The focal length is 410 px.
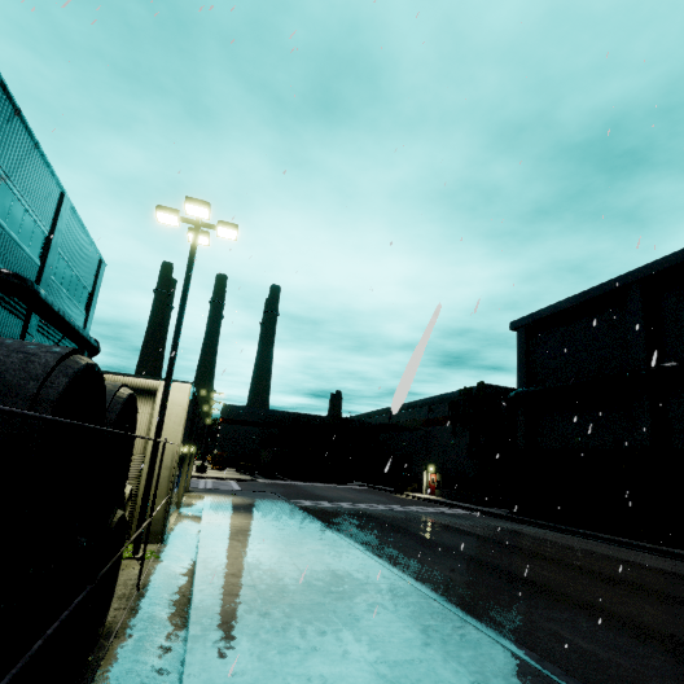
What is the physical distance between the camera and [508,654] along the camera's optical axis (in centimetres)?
623

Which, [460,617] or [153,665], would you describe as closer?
[153,665]

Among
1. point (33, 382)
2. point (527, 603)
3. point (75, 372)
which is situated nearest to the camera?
point (33, 382)

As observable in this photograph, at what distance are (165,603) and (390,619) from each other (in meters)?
4.41

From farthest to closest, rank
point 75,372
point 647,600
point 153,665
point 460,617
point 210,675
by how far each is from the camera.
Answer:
point 647,600 > point 460,617 > point 153,665 > point 210,675 > point 75,372

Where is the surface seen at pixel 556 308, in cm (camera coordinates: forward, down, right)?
(3049, -235, 1610)

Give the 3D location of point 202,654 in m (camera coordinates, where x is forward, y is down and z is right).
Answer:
(5.62, 4.39, -1.93)

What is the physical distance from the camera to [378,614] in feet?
24.9

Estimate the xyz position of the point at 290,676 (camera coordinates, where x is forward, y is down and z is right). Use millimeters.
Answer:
(5179, 4389, -656)

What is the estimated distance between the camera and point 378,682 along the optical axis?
5.18 meters

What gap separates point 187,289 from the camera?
12982 millimetres

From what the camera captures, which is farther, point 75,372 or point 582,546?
point 582,546

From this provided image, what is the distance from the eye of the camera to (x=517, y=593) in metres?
10.5

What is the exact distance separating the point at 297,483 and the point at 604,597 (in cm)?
4211

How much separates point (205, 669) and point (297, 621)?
84.1 inches

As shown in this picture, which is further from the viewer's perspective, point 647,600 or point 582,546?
point 582,546

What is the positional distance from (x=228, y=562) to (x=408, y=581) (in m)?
4.64

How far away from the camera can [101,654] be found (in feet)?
18.8

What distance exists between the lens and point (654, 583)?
12.8 metres

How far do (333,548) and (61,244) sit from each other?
2139cm

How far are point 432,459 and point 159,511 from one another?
119 feet

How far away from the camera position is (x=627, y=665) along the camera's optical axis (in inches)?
264

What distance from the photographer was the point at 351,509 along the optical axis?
26957 mm
